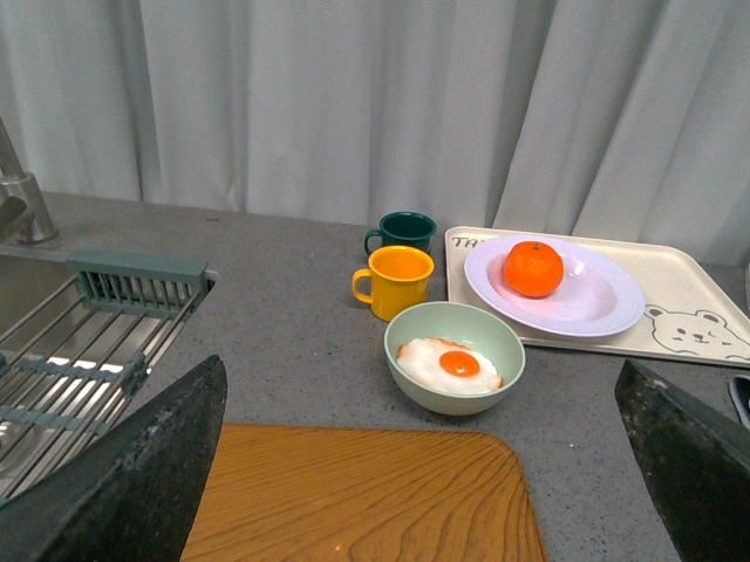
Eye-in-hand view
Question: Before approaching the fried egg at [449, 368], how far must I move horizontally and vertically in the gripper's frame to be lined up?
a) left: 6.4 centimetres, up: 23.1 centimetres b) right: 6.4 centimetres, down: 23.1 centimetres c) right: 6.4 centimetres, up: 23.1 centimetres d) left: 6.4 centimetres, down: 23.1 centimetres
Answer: b)

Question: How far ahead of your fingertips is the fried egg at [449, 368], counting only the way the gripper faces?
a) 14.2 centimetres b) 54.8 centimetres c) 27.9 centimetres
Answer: c)

